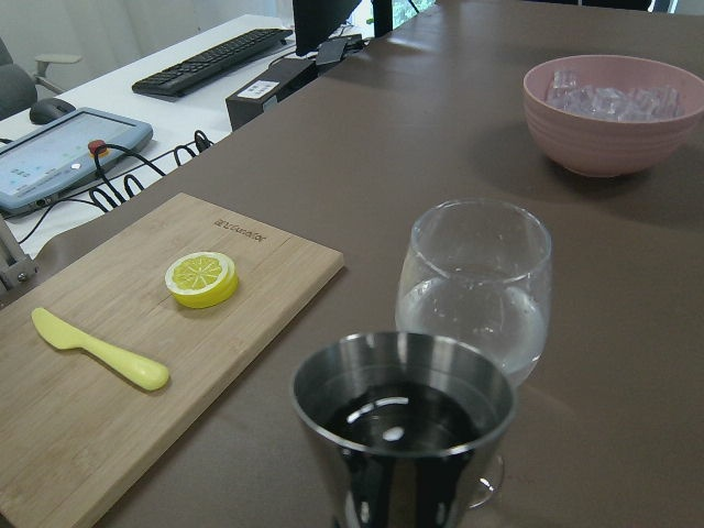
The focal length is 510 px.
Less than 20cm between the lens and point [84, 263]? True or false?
False
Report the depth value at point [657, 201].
56.9cm
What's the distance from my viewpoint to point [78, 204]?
82.8cm
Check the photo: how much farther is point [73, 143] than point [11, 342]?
49.8cm
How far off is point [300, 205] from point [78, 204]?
44.0cm
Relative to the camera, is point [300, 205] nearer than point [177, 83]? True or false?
True
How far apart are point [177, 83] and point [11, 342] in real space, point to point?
86.1cm
